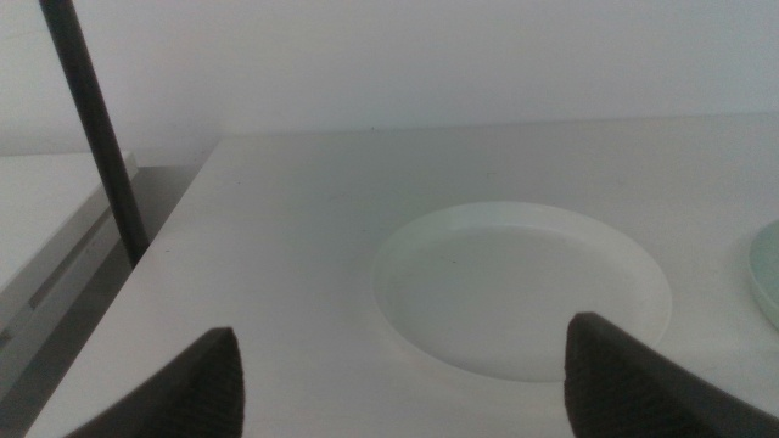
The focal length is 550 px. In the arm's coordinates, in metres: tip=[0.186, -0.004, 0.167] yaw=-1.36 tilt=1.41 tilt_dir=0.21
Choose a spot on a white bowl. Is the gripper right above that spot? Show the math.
White bowl: at (523, 286)
Spot straight below the gripper: below the picture
Error right in the picture ≈ 0.090 m
Error up in the picture ≈ 0.218 m
Picture right, in the arm's axes = (cos(yaw), sin(yaw)) = (cos(-1.36), sin(-1.36)) = (0.209, -0.978)
Picture up, in the arm's axes = (-sin(yaw), cos(yaw)) = (0.978, 0.209)
Move = error right · picture right + error up · picture up = 0.090 · (0.209, -0.978) + 0.218 · (0.978, 0.209) = (0.232, -0.042) m
Goal = tip + move = (0.186, -0.004) + (0.232, -0.042) = (0.418, -0.046) m
Distance to move = √(0.232² + (-0.042)²) = 0.236 m
Lined up (within 0.02 m)? 0.236 ≥ 0.02, so no
